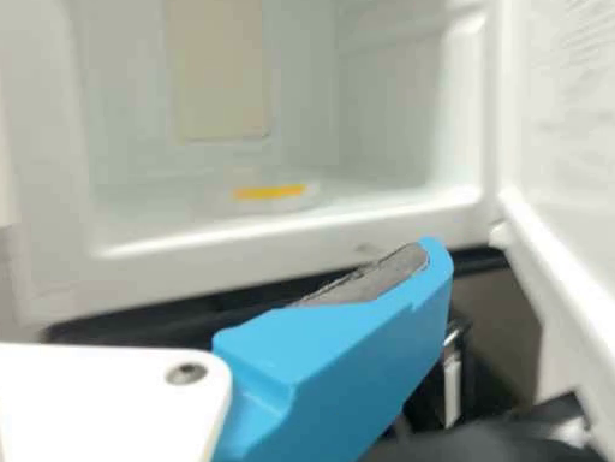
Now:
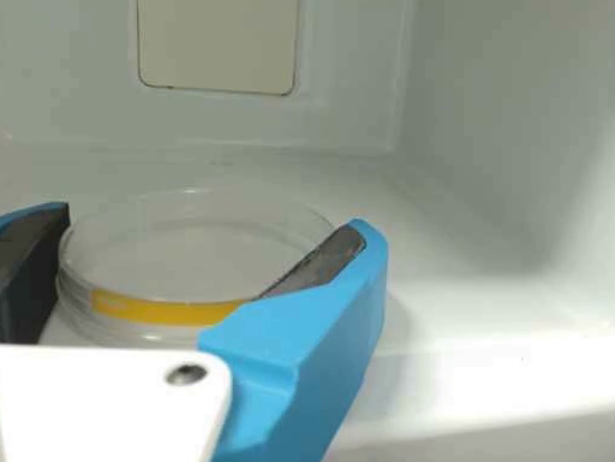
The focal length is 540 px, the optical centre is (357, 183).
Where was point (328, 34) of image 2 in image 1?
[288, 97]
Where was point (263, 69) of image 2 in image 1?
[251, 123]
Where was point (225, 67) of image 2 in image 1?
[227, 125]
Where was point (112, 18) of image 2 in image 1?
[157, 102]
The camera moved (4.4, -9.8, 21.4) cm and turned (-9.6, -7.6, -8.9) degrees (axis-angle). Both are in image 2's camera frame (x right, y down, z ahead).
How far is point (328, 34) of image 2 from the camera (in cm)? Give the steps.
In image 1: (288, 97)
Lens distortion: small
With the camera's turn undone = (288, 97) rotated by (9.6, 7.6, 8.9) degrees = (380, -3)
Disparity in x = 380 - 328 = 52 px
Pixels from centre = 380 - 357 = 23 px
Depth = (focal length * move right - pixels from centre * move ahead) / disparity = (540 * 4.4 - 23 * 21.4) / 52 = (2376 - 492.2) / 52 = 1883.8 / 52 = 36.2 cm
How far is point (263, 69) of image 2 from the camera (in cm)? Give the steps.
In image 1: (251, 123)
Lens distortion: small
With the camera's turn undone = (251, 123) rotated by (9.6, 7.6, 8.9) degrees = (339, 20)
Disparity in x = 339 - 263 = 76 px
Pixels from centre = 339 - 357 = -18 px
Depth = (focal length * move right - pixels from centre * move ahead) / disparity = (540 * 4.4 - (-18) * 21.4) / 76 = (2376 - (-385.2)) / 76 = 2761.2 / 76 = 36.3 cm
